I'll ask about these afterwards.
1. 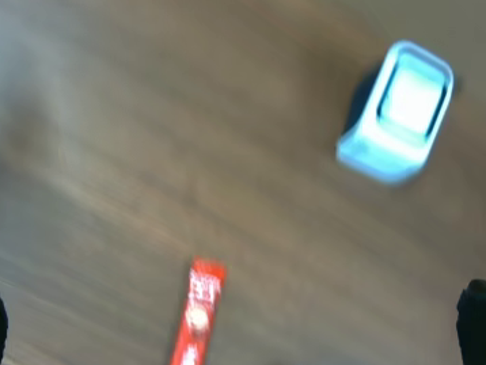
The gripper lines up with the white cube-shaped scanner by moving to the right.
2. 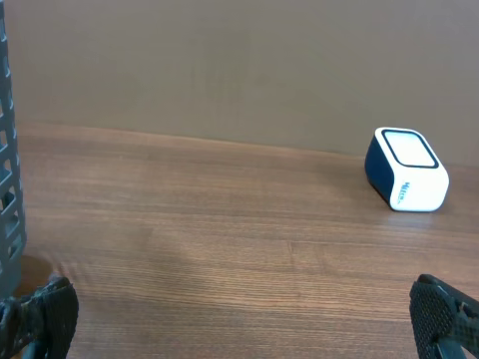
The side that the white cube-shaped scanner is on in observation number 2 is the right.
